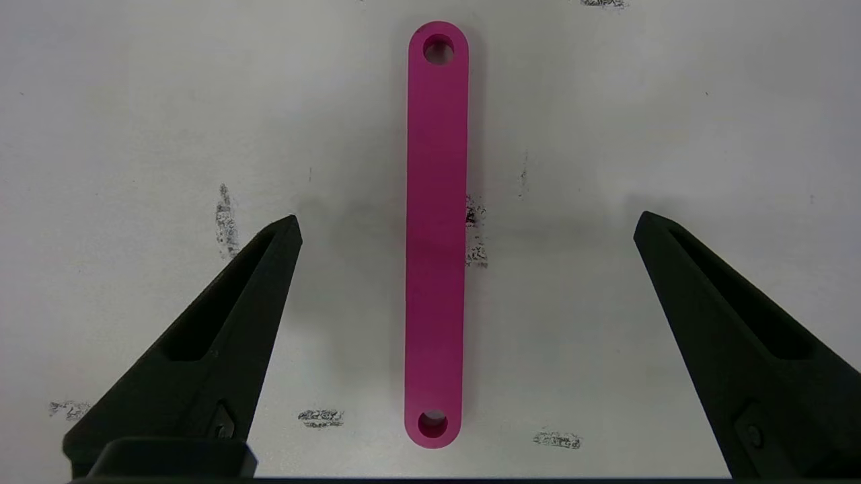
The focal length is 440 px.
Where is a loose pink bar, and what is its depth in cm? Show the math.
Position in the image: (436, 234)
Opposite edges: (406, 234), (464, 235)
Size in the image = √((464 - 406)² + (235 - 234)²) = 58 px
Physical size ≈ 1.8 cm
Depth = focal length · physical size / size in the image = 440 · 1.8 / 58 = 13.7 cm
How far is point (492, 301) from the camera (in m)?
0.14
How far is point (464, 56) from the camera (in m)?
0.13
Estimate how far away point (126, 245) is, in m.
0.14
